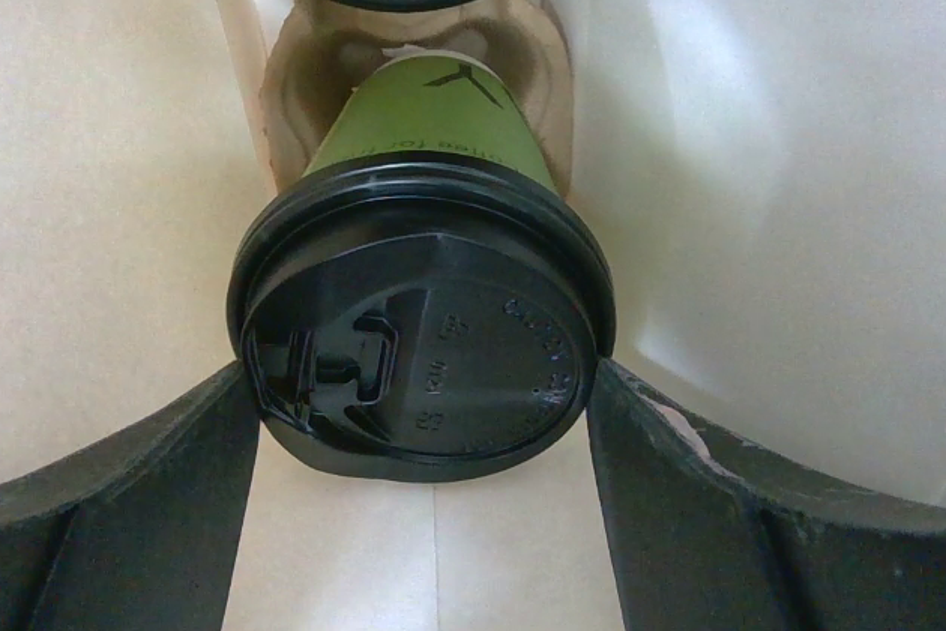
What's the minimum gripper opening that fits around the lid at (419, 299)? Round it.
Approx. 8 cm.
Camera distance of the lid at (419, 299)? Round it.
Approx. 13 cm.
